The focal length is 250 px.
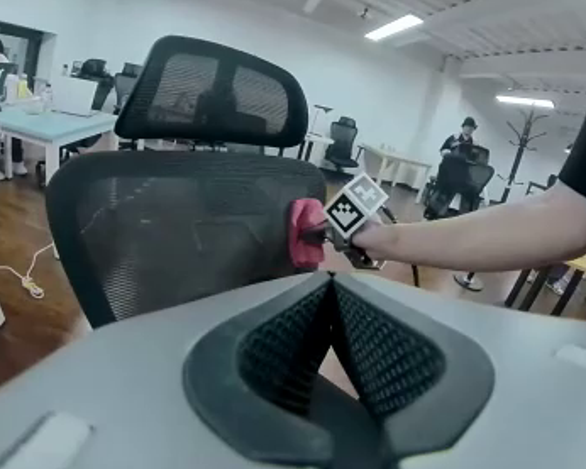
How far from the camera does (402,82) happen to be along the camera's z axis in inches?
133.18

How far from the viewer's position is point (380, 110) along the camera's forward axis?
360.6 centimetres

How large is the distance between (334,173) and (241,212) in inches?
146.71

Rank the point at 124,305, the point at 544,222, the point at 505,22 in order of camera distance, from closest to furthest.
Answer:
the point at 544,222, the point at 124,305, the point at 505,22

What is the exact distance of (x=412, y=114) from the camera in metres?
3.646

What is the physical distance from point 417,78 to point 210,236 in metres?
4.445

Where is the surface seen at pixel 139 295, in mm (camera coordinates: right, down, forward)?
(-213, 94, 352)

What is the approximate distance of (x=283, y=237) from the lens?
0.482m

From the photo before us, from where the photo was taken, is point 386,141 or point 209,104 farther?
point 386,141

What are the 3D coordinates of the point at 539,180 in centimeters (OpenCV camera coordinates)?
(433.8, -65.7, 330.8)

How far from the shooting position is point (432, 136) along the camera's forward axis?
3782 millimetres

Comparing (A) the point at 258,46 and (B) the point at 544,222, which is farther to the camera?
(A) the point at 258,46

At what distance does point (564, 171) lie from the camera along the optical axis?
0.676ft

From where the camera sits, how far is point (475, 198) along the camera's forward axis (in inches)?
77.71

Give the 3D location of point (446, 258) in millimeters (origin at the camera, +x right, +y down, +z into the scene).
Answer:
(210, 43, 330)

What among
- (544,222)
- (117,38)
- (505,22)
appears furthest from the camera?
(117,38)

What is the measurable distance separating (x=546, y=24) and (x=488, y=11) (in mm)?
810

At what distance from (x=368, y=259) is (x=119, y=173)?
1.320ft

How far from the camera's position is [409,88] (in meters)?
3.439

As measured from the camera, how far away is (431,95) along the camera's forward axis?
3.506 meters

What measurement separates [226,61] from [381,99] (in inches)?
157.35

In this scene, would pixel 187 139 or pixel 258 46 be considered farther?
pixel 258 46

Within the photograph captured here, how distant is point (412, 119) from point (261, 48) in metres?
2.728
